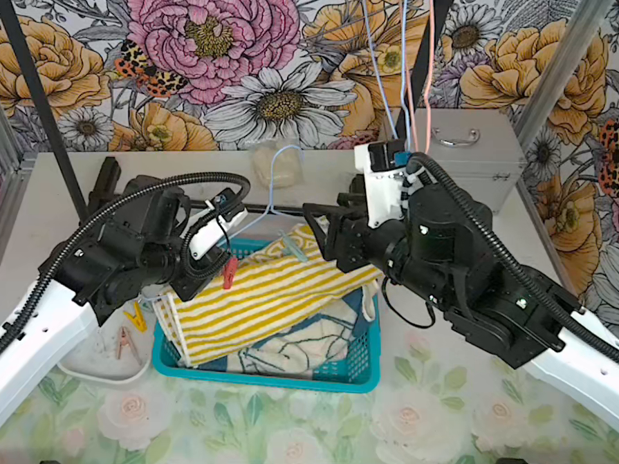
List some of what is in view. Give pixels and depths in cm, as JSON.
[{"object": "pink clothespin on blue towel", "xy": [124, 337], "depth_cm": 93.3}]
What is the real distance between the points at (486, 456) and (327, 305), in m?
0.337
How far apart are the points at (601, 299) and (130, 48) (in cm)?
102.8
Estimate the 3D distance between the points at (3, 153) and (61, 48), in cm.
32.6
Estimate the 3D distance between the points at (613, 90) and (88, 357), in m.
1.051
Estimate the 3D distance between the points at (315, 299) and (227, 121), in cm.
52.2
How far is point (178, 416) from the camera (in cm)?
85.8
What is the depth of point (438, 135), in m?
1.045
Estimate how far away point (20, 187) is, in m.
1.200
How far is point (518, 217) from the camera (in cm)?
114.4
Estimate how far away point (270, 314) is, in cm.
81.5
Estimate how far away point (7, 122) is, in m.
1.198
